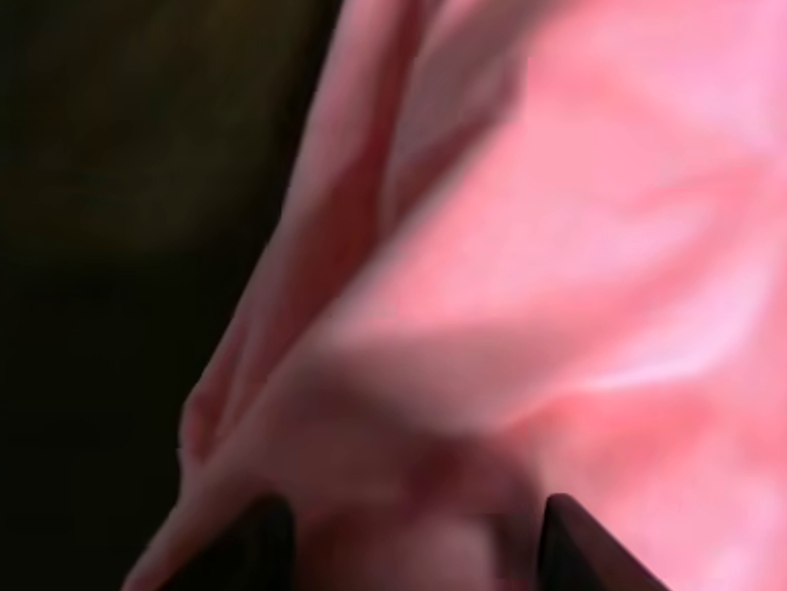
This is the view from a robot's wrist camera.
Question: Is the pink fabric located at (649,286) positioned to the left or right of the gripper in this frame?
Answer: right

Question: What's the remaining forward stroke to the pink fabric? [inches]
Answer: 1.7 inches

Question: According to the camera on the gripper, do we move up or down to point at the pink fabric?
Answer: up

